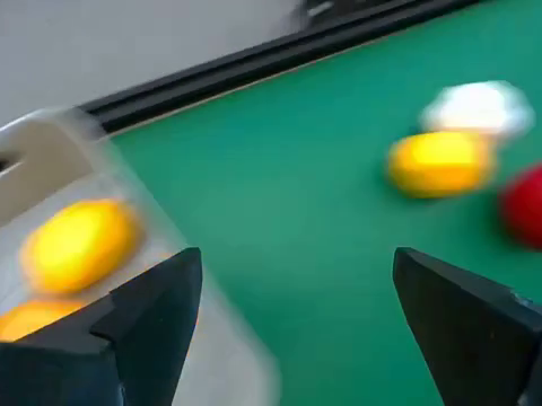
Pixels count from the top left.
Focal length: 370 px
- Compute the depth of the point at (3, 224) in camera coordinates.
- About 24.3 cm
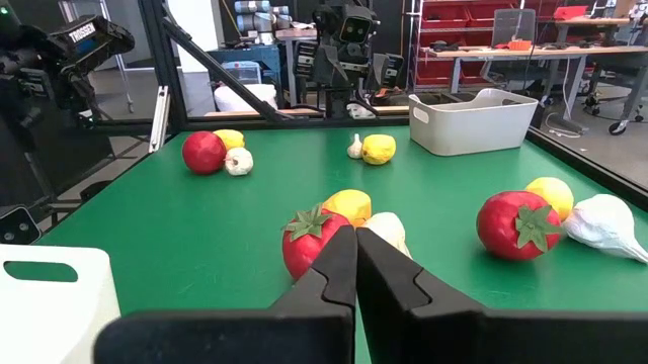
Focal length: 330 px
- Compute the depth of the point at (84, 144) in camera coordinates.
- About 275.7 cm
